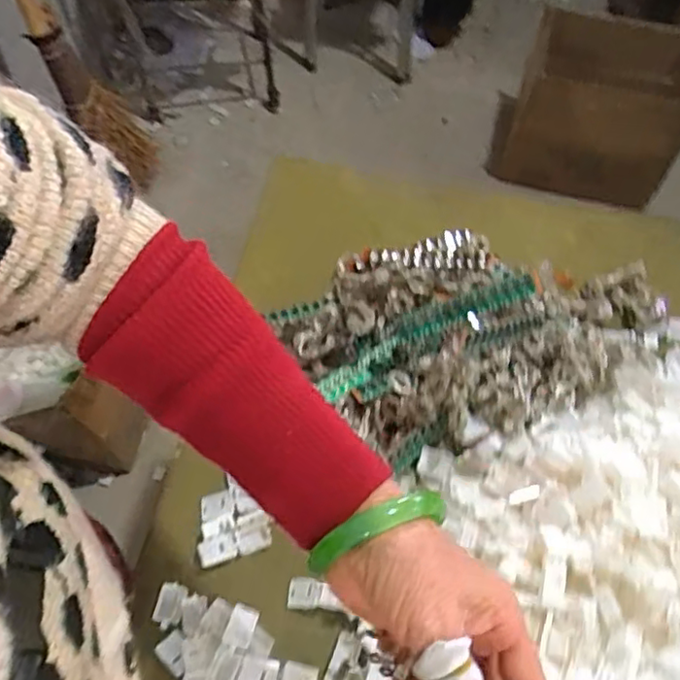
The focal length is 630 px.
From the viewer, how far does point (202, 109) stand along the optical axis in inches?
65.85

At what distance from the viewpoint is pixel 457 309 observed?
20.11 inches

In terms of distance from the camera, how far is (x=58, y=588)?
1.087 feet

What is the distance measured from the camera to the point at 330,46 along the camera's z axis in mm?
1839

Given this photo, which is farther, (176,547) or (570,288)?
(570,288)

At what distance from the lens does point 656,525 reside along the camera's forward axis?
0.423 m

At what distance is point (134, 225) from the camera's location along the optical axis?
319 millimetres

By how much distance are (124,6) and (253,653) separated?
1469 millimetres

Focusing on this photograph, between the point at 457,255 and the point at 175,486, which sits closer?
the point at 175,486

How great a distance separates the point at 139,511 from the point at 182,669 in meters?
0.895

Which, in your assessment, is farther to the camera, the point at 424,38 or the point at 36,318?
the point at 424,38

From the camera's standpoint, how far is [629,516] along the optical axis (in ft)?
1.394

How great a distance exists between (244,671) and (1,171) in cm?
36.1

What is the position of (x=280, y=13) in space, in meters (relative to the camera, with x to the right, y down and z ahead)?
(-0.149, -0.831, 1.685)

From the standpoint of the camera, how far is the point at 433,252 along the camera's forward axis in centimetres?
59.4

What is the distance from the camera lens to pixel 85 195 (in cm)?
28.3

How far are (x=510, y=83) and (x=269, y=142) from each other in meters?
0.685

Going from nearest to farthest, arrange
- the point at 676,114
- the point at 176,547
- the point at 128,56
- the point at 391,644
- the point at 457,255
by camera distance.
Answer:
the point at 391,644 → the point at 176,547 → the point at 457,255 → the point at 676,114 → the point at 128,56

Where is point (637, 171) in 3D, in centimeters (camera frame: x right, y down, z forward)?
(74.3, -41.8, 156.6)

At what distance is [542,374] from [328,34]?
1.557 m

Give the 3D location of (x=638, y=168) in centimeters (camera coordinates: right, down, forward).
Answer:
(74.1, -42.3, 155.7)

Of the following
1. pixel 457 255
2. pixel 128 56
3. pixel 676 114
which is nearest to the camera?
pixel 457 255

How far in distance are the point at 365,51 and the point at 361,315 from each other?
4.892ft
